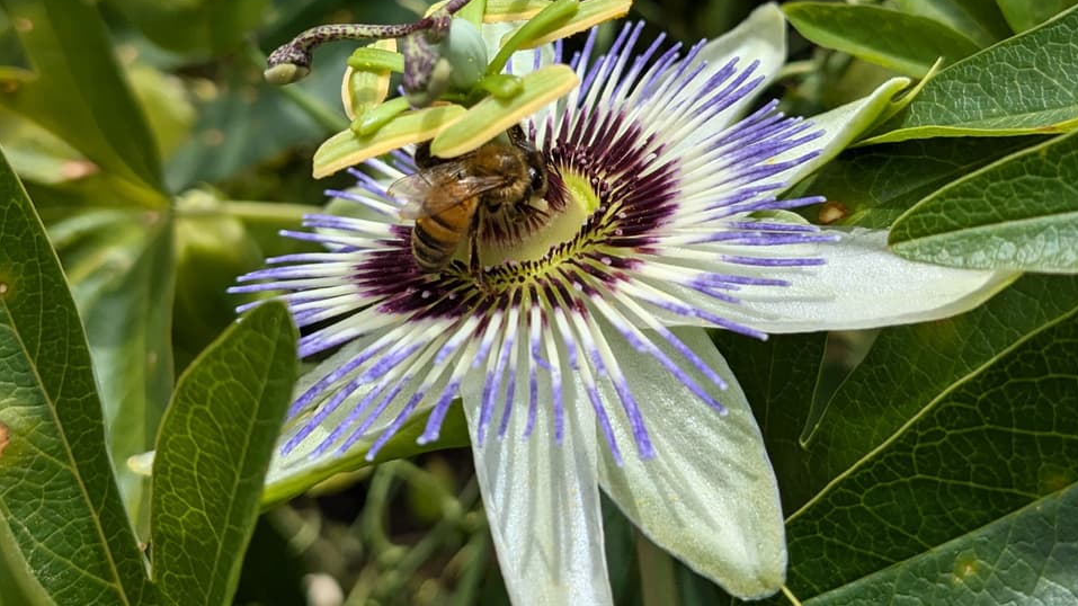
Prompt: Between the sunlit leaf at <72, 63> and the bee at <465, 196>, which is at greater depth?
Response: The sunlit leaf is the farther one.

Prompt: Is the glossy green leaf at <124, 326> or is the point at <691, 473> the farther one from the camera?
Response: The glossy green leaf at <124, 326> sits farther back.

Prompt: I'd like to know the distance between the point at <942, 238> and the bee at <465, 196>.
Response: Close to 1.5 inches.

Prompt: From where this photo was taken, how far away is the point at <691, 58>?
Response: Its depth is about 5.9 inches.

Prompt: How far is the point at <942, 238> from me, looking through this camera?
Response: I'd say 4.7 inches.

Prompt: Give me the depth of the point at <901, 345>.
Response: Estimated at 5.1 inches.

